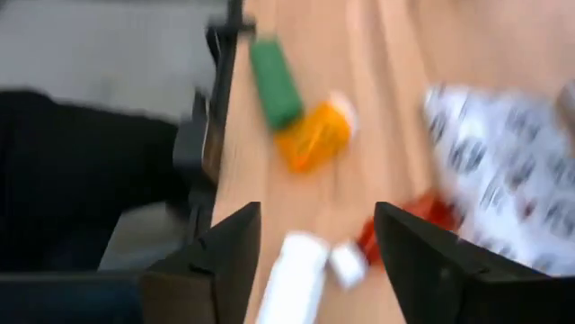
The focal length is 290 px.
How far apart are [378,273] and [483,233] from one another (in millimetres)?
80

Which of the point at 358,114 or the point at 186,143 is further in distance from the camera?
the point at 358,114

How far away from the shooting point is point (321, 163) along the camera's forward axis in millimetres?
259

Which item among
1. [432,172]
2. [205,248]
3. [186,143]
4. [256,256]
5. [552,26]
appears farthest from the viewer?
[552,26]

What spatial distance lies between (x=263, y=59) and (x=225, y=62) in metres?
0.057

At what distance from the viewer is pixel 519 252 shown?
19.8 centimetres

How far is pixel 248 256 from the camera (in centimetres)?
8.5

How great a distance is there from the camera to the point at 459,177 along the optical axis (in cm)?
23.2

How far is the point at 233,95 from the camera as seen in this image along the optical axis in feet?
0.945

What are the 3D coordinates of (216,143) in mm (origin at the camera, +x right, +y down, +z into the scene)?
(-60, -16, 240)

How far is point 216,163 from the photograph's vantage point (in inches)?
9.72

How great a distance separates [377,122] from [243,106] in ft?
0.418

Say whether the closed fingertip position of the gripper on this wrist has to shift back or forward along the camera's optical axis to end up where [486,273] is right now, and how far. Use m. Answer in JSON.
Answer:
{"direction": "back", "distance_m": 0.051}

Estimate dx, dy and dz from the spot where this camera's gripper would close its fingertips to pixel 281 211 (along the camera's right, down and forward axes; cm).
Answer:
(-1.7, 2.1, 13.5)

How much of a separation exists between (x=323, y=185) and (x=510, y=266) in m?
0.191

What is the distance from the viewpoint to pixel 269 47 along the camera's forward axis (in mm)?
271

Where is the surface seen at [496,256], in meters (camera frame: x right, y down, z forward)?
(0.047, 0.021, 0.066)

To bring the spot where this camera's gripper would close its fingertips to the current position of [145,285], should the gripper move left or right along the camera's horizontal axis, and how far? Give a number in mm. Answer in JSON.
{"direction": "left", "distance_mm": 29}

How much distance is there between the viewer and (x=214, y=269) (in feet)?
0.198

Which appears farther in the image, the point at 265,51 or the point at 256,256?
the point at 265,51

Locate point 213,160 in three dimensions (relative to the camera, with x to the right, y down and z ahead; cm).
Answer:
(-6.1, -0.2, 23.8)

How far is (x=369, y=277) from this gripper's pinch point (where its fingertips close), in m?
0.142

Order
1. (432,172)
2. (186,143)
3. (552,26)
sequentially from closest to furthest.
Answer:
(186,143) < (432,172) < (552,26)

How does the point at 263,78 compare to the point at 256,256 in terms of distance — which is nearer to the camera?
the point at 256,256

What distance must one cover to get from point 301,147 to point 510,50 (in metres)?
0.250

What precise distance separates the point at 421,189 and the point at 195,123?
19.1 centimetres

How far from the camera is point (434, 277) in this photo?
70mm
